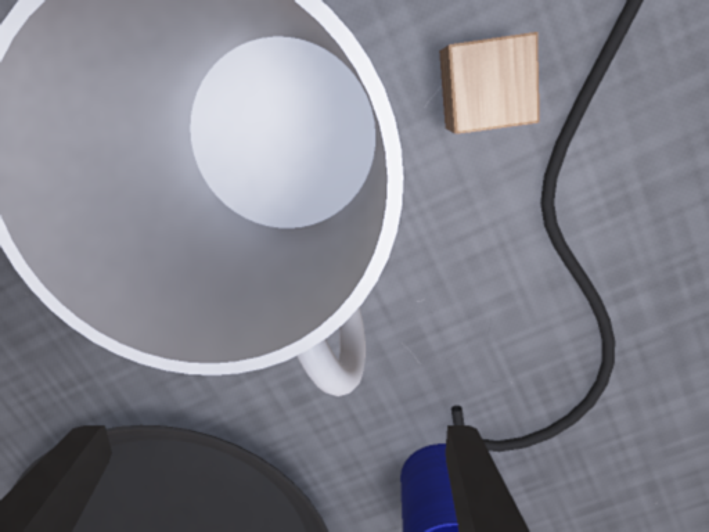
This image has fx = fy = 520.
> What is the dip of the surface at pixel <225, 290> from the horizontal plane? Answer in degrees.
89
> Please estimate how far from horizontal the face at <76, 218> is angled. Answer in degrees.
89
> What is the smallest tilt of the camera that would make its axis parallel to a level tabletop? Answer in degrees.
71
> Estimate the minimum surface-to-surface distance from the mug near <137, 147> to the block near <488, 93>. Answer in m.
0.028
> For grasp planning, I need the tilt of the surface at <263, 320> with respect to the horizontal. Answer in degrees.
89
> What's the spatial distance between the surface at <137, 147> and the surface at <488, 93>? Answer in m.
0.133
